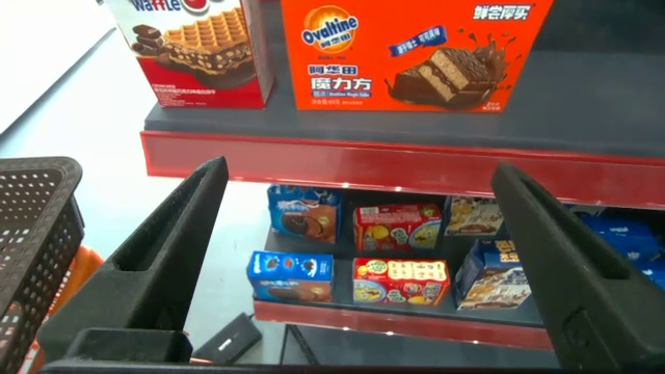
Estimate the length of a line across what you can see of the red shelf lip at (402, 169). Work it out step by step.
Actual size ≈ 3.5 cm
Opposite edges: (401, 191), (404, 144)
Size in the image = √((404 - 401)² + (191 - 144)²) = 47 px
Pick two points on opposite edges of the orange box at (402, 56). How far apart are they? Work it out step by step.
Actual size ≈ 15.6 cm
Opposite edges: (289, 56), (527, 56)
Size in the image = 527 - 289 = 238 px
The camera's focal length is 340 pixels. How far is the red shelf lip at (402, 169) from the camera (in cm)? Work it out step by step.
Distance from the camera = focal length · actual size / size in the image = 340 · 3.5 / 47 = 25.3 cm
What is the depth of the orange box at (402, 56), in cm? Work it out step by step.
Distance from the camera = focal length · actual size / size in the image = 340 · 15.6 / 238 = 22.3 cm
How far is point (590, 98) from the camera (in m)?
0.261
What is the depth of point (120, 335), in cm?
6.4
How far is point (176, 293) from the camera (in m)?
0.088
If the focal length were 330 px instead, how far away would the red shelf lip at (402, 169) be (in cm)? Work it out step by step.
Distance from the camera = focal length · actual size / size in the image = 330 · 3.5 / 47 = 24.6 cm
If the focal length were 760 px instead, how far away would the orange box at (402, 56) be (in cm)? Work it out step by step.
Distance from the camera = focal length · actual size / size in the image = 760 · 15.6 / 238 = 49.8 cm
